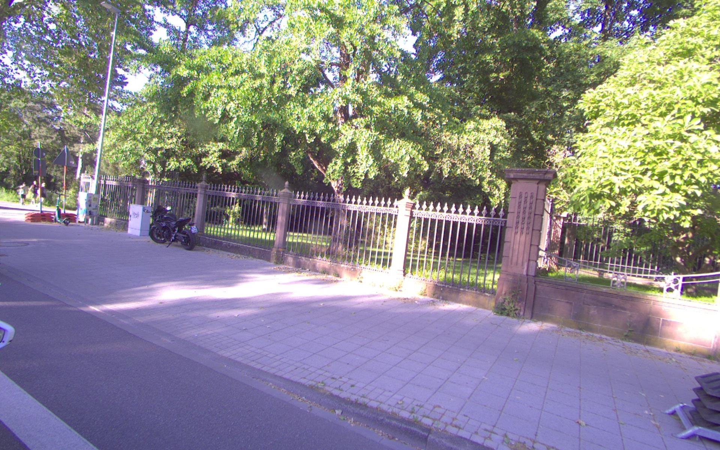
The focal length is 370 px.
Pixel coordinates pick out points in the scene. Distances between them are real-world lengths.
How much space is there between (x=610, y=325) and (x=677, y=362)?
1.07 meters

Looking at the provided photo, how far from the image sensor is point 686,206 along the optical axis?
501 cm

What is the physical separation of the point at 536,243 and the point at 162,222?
33.4 feet

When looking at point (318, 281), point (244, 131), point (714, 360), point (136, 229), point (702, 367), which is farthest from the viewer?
point (136, 229)

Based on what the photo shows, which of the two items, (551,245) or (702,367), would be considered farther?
(551,245)

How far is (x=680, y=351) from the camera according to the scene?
19.2 feet

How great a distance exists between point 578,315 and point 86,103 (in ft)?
85.6

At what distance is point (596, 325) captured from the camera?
254 inches

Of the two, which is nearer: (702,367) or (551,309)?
(702,367)

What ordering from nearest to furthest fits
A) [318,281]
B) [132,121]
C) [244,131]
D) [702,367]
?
[702,367] < [318,281] < [244,131] < [132,121]

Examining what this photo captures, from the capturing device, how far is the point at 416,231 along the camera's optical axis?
8394 millimetres

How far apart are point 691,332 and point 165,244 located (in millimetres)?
12891

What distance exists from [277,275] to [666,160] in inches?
292

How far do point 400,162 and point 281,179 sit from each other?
923 inches

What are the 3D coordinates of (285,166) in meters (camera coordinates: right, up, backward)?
(-5.67, 4.89, -27.36)

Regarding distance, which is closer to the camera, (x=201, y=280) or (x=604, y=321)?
(x=604, y=321)

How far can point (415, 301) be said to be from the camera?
24.6 ft

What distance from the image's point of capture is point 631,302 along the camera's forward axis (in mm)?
6205

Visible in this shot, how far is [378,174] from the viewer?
29.0 ft

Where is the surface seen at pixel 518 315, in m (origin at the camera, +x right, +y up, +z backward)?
(2.94, -1.46, -6.94)

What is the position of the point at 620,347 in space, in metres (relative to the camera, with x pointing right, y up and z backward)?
(3.99, -1.67, -5.72)

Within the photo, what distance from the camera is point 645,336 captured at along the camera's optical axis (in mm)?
6108

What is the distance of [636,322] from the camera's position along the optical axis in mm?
6168
